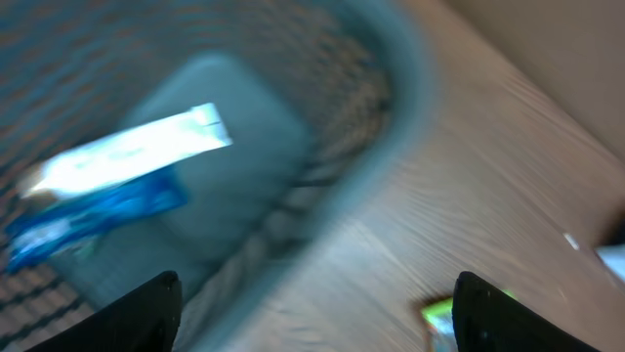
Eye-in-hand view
tool-frame move to the grey plastic lattice basket @ (307,67):
0.7 centimeters to the left, then 3.0 centimeters up, then 26.5 centimeters forward
the blue foil packet @ (44,233) horizontal side vs hand:
left
forward reach from the jaw tips to the blue foil packet @ (44,233):
22.1 centimeters
